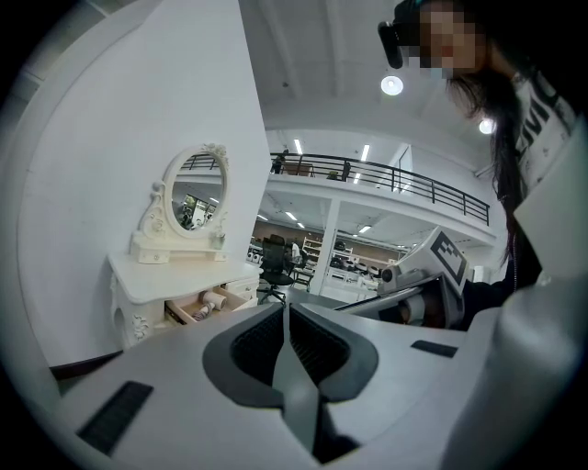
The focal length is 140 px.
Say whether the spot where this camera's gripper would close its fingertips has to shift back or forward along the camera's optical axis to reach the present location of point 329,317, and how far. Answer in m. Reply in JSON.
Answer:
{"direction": "back", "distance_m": 0.036}

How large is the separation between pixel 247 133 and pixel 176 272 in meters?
1.287

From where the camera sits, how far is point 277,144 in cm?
483.5

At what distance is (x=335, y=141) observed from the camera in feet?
13.512

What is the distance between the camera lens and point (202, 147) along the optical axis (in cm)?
71.4

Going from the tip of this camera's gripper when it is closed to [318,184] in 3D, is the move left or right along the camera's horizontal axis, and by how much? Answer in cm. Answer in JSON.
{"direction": "right", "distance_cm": 64.6}

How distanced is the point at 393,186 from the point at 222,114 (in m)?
3.905

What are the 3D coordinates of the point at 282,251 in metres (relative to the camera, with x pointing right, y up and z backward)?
(-0.173, -0.301, -2.515)

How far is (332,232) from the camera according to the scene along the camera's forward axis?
3.098 m

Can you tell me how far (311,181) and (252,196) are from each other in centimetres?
228.2

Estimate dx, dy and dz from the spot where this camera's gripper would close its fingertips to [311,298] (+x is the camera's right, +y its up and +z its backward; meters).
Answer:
(0.418, -1.322, -2.683)

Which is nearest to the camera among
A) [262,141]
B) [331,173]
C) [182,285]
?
[182,285]

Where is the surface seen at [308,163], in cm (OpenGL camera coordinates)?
(47.7, 208.5, -379.7)

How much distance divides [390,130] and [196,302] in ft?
17.497

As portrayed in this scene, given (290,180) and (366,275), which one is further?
(290,180)

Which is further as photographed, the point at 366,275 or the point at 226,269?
the point at 366,275

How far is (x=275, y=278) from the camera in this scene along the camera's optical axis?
2.145 meters

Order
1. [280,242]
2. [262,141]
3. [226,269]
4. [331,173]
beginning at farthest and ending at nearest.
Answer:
[331,173] → [280,242] → [262,141] → [226,269]

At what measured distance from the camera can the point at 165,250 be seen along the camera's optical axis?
0.572 m

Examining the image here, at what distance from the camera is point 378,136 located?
131.12 inches

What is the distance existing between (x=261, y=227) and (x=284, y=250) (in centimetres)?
372.7

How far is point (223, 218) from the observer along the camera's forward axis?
1.101 meters

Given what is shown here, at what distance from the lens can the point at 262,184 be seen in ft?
5.442

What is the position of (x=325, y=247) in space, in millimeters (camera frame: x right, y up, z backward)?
(767, -291, -3097)

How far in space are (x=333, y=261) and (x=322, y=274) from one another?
43.8 centimetres

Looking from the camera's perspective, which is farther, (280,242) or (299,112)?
(299,112)

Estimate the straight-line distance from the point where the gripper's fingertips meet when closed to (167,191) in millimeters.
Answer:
892
